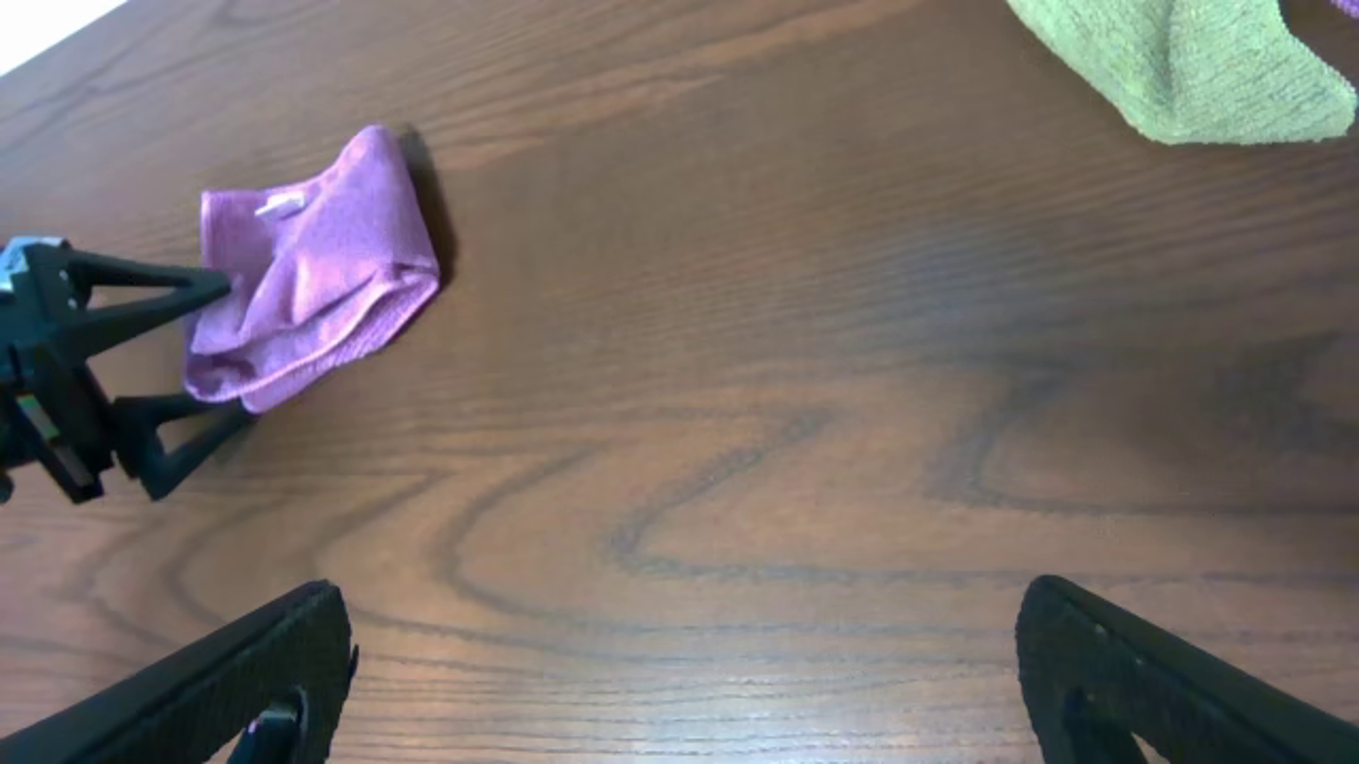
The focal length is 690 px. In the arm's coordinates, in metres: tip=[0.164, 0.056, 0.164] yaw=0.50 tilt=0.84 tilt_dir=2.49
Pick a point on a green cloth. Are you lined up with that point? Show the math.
Green cloth: at (1211, 77)
Spot straight below the gripper: (876, 615)
Gap right in the picture ≈ 0.127 m
Gap up in the picture ≈ 0.172 m
Picture right, in the arm's axes = (cos(yaw), sin(yaw)) = (cos(0.50), sin(0.50)) = (0.878, 0.479)
Picture up, in the arm's axes = (-sin(yaw), cos(yaw)) = (-0.479, 0.878)
Move = gap right × picture right + gap up × picture up = 0.127 × (0.878, 0.479) + 0.172 × (-0.479, 0.878) = (0.029, 0.212) m
Goal = tip + move = (0.164, 0.056) + (0.029, 0.212) = (0.193, 0.268) m
Distance to move = √(0.029² + 0.212²) = 0.214 m
Lined up (within 0.02 m)? 0.214 ≥ 0.02, so no
